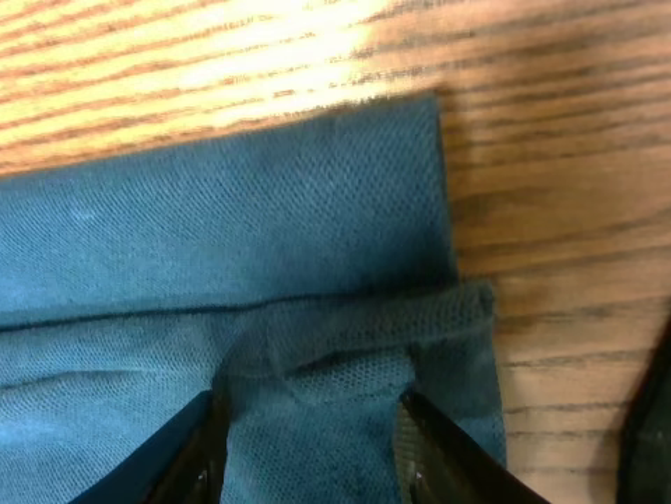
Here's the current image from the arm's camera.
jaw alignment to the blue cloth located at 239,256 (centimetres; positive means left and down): (+1, -3)
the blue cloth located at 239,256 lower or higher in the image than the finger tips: higher
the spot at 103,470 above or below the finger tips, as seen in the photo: below
